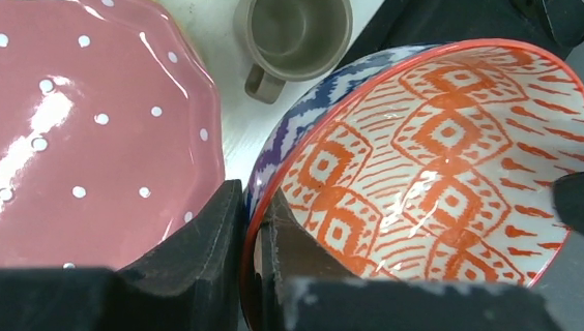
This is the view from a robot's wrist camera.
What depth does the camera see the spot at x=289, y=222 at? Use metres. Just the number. 0.106
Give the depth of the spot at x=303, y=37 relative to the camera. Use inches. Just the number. 11.8
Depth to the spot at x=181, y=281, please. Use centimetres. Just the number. 7.0
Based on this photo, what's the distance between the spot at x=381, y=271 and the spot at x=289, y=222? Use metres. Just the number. 0.091
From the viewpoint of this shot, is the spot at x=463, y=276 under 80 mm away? No.
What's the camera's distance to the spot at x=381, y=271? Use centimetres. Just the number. 18.3
